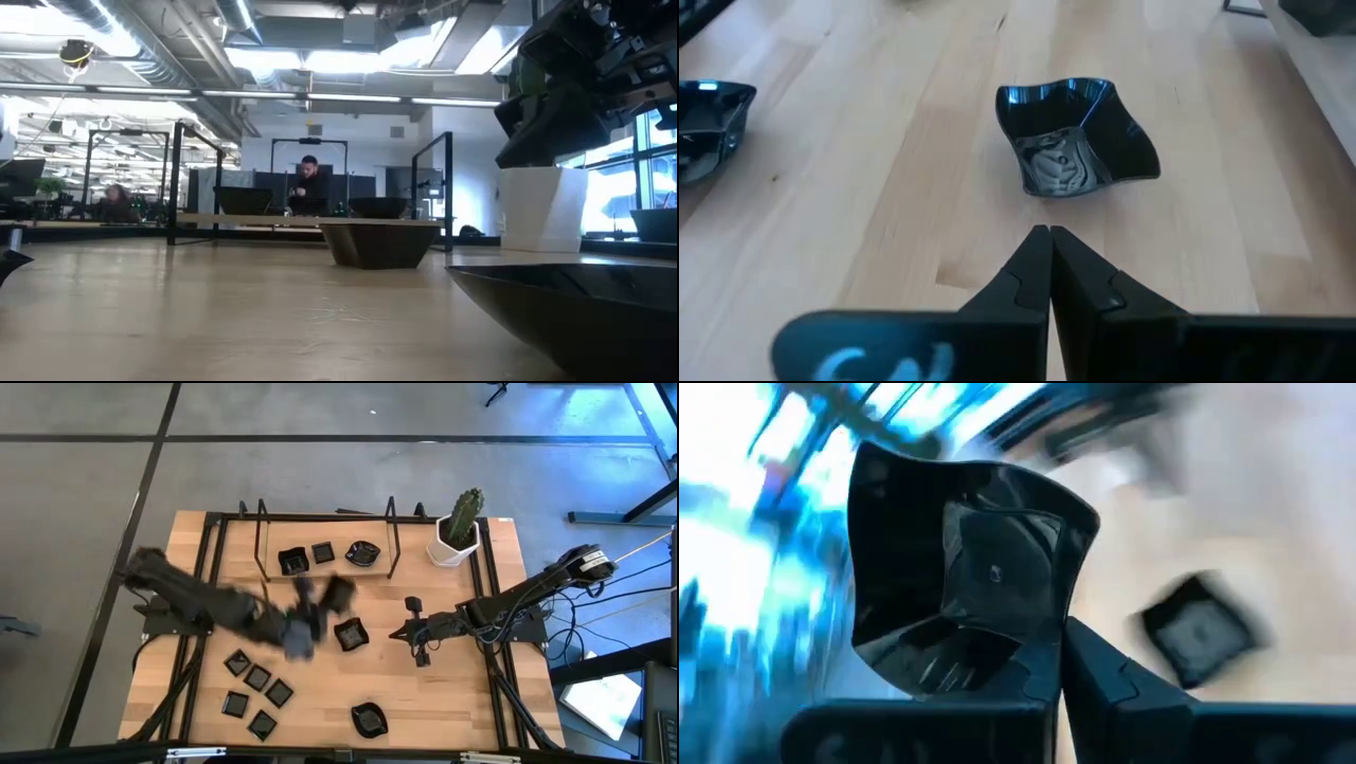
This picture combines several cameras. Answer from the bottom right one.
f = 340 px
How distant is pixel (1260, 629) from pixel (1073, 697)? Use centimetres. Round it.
30 cm

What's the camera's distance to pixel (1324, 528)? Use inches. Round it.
12 in

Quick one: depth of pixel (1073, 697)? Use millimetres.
77 mm

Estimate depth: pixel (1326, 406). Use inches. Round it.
13 in

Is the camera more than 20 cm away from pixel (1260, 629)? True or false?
true

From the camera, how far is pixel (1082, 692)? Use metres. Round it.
0.07 m

